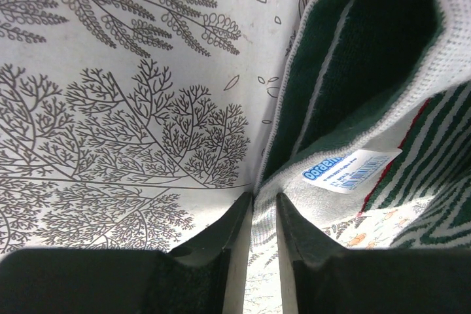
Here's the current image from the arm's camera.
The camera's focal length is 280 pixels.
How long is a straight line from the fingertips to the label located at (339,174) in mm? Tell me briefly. The fingertips are 41 mm from the label located at (339,174).
